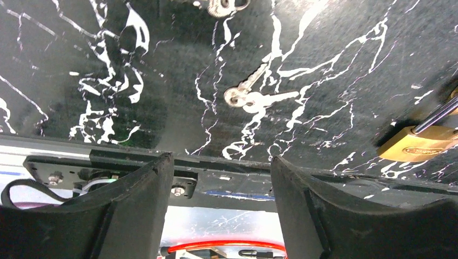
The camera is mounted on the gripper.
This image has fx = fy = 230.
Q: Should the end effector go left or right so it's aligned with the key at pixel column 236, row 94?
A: right
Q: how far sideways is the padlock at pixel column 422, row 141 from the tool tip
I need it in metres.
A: right by 0.185 metres
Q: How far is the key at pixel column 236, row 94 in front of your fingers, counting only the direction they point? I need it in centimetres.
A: about 5.9 centimetres
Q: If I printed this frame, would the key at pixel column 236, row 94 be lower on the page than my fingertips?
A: no
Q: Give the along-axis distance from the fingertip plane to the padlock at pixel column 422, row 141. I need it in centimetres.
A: about 4.8 centimetres
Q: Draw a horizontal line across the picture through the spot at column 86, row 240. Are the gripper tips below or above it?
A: above
